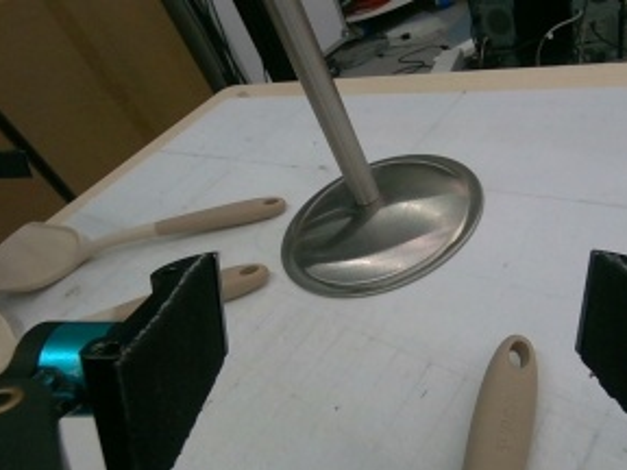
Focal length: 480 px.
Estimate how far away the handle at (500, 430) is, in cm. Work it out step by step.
Physical span ≈ 2.3 cm
Opposite edges: (470, 425), (530, 436)
Apparent span = √((530 - 470)² + (436 - 425)²) = 61 px
Depth = focal length × physical span / apparent span = 480 × 2.3 / 61 = 18.1 cm
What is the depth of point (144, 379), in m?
0.068
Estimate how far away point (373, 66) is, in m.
2.398
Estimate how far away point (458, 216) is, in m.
0.300
